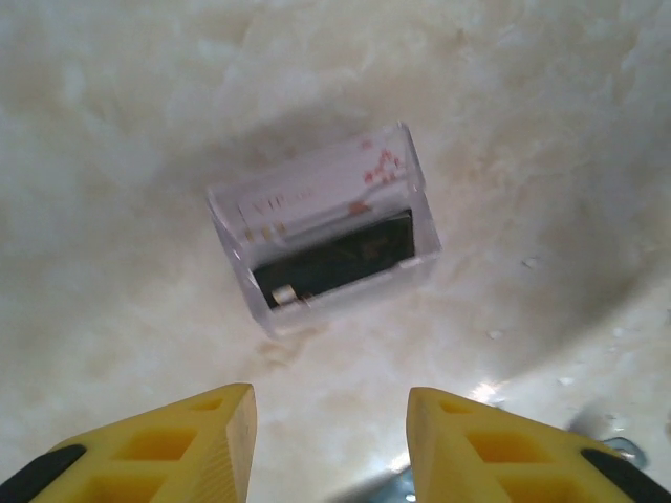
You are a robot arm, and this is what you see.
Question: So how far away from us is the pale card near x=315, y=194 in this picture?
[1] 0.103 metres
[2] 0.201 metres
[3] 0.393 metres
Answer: [2] 0.201 metres

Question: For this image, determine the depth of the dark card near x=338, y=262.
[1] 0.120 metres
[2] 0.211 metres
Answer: [2] 0.211 metres

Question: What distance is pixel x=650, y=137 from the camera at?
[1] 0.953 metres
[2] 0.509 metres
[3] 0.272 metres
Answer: [3] 0.272 metres

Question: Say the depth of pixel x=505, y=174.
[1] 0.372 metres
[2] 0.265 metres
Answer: [2] 0.265 metres

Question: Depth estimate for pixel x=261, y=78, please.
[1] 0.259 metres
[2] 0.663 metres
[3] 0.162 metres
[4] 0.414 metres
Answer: [1] 0.259 metres

